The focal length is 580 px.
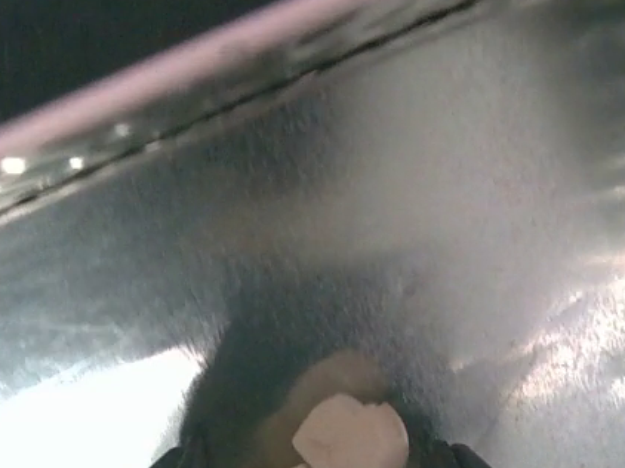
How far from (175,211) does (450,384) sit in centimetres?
5.3

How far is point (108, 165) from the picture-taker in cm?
8.8

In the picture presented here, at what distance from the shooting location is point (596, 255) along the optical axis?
3.67 inches

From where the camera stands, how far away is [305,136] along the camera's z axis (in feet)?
0.29

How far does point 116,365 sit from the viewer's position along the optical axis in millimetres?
91

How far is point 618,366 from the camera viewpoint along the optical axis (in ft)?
0.32

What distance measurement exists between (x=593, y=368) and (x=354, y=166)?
2.07 inches

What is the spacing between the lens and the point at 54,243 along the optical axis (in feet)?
0.29

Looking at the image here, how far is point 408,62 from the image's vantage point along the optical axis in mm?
88

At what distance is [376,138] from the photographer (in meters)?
0.09

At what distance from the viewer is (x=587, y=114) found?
0.296 feet

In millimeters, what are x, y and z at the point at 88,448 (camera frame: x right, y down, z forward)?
(-37, 35, 92)

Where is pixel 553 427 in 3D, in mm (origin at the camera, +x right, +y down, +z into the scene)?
(41, 33, 97)

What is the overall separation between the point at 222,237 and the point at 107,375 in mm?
29

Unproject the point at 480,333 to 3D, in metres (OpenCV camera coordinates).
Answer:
(0.027, 0.016, 0.094)

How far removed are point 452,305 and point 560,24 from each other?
0.148 ft

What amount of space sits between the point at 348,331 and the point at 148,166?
4.0 centimetres

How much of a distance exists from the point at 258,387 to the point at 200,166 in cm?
3.6
